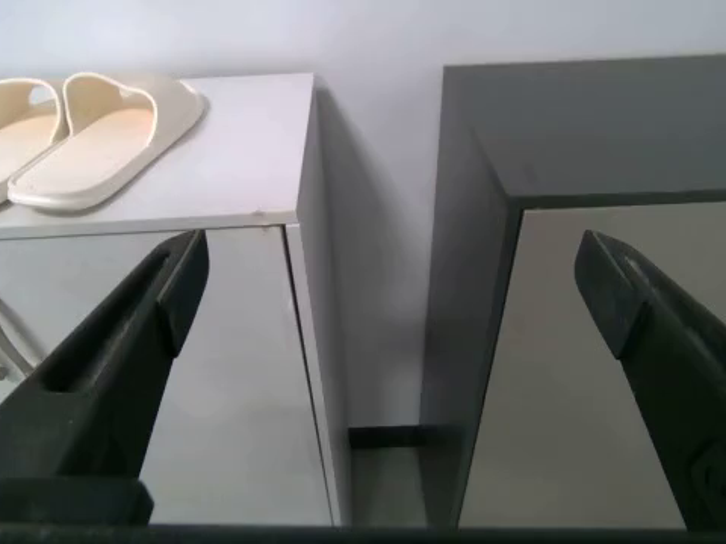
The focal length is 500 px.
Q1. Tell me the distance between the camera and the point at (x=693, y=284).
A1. About 15.9 inches from the camera.

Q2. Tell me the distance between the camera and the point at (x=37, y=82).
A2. About 18.0 inches from the camera.

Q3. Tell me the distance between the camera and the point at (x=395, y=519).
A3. About 34.2 inches from the camera.

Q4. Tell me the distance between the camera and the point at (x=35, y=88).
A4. About 19.1 inches from the camera.

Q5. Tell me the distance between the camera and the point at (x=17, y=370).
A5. About 17.6 inches from the camera.

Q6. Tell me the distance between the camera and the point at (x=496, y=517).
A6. About 25.2 inches from the camera.

